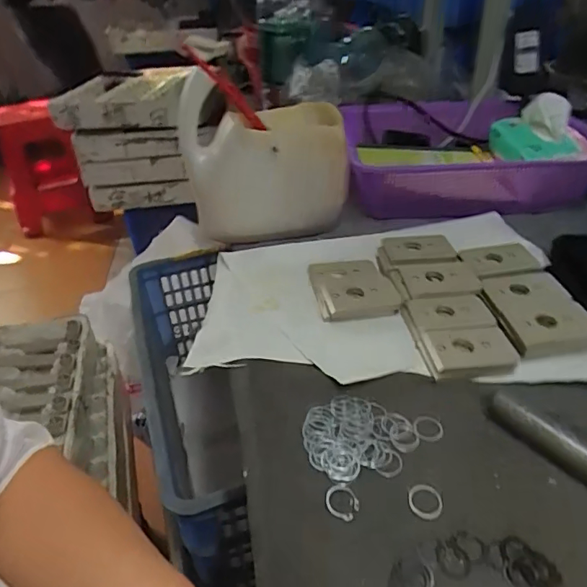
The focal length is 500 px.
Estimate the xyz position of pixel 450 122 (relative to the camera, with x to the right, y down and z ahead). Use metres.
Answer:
(0.257, -0.281, 0.815)

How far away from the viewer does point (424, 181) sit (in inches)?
24.62

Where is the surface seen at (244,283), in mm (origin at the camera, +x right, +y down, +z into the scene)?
(-55, -11, 564)

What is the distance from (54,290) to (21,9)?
1128 millimetres

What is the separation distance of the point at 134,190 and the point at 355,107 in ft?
3.48

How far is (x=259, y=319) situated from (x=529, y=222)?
1.364 feet

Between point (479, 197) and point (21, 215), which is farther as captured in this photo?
point (21, 215)

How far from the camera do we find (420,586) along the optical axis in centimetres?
30.6

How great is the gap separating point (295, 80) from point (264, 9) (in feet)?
0.80

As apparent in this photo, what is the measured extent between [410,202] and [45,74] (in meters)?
2.18

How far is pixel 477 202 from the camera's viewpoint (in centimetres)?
65.9

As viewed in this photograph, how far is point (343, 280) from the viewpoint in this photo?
0.55m

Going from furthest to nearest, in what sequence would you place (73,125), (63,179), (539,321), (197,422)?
1. (63,179)
2. (73,125)
3. (197,422)
4. (539,321)

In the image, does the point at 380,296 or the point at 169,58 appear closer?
the point at 380,296

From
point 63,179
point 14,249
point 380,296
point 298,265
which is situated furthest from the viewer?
point 63,179

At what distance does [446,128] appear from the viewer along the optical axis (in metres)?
0.79

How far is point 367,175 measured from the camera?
2.029 ft

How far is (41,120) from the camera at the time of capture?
196.3cm

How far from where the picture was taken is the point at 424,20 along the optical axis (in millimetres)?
1032

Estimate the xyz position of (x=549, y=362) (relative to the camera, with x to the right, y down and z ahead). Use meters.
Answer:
(0.232, 0.063, 0.452)

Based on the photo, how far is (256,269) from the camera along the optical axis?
592 millimetres

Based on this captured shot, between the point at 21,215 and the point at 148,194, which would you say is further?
the point at 21,215

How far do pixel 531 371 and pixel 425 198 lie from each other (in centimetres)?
28.6
